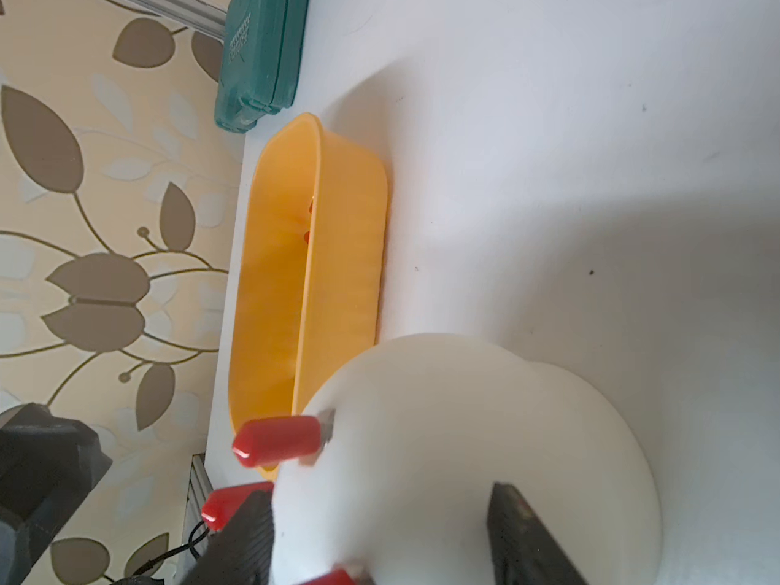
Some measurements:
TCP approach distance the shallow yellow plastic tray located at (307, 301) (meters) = 0.168
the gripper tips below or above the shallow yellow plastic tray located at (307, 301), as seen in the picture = below
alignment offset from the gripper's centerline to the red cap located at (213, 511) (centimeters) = 5.1 left, 2.9 down
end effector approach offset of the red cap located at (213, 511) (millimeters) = 21
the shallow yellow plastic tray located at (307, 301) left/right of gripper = left
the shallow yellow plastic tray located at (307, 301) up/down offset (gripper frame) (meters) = 0.042 down
